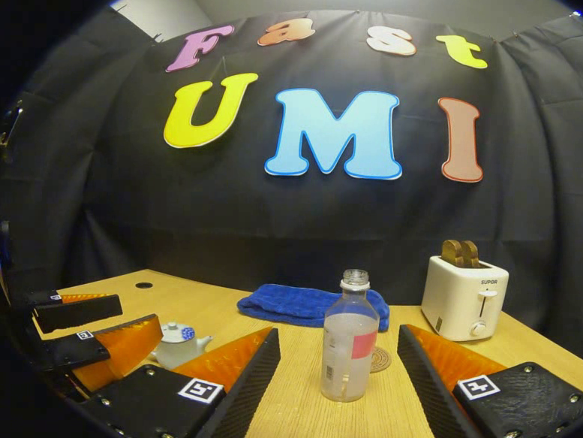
> Tell me the distance between the spot at 352,291 and the spot at 263,237. (Unit: inches) Roughly is fine.
17in
> Tell me the distance between the spot at 238,77 and the spot at 486,330. (Unit: inches) Roughly is fine.
41in
> Tell me the distance between the spot at 425,203 and the spot at 253,322. (Unit: inches) Roughly is fine.
21in
> Say which is nearer to the lens: the spot at 238,77 or the spot at 352,291.
the spot at 352,291
> What's the camera depth reading for the spot at 486,330 (inches)? Roughly is fine.
11in
> distance from camera to the spot at 425,203 (inches)? Roughly is fine.
22in
> For the spot at 253,322 and the spot at 289,108, which is farther from the camera?
the spot at 289,108
